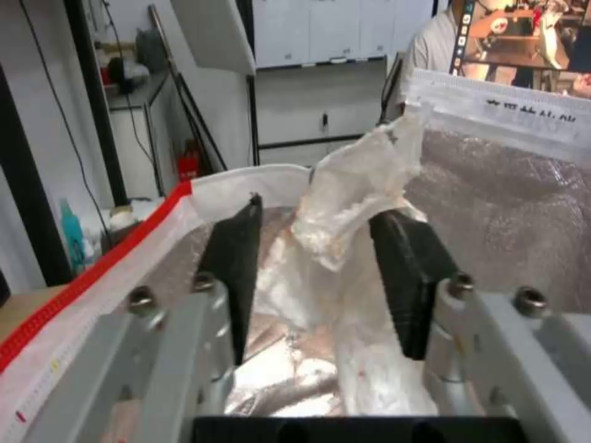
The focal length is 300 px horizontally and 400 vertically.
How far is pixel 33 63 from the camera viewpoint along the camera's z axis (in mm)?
849

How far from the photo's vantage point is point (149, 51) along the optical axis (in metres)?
2.155

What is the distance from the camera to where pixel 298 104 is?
278.5cm

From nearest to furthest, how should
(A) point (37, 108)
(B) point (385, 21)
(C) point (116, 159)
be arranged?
(A) point (37, 108) → (C) point (116, 159) → (B) point (385, 21)

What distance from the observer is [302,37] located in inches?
96.70

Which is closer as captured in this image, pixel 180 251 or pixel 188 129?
pixel 180 251

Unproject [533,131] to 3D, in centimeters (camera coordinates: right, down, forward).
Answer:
(17.1, -4.7, 21.4)

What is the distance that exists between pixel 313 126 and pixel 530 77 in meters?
2.019

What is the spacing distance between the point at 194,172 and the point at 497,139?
99.56 inches

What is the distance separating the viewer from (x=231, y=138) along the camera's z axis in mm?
2795

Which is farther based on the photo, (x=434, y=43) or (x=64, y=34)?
(x=434, y=43)

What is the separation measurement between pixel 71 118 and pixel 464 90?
3.902ft

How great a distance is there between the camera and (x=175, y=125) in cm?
245.8

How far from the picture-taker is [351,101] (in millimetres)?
2905

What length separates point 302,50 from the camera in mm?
2486

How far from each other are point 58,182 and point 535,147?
114.5 centimetres

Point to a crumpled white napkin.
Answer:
[351, 196]

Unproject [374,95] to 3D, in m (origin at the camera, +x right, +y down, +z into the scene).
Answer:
(0.773, -0.913, 2.939)
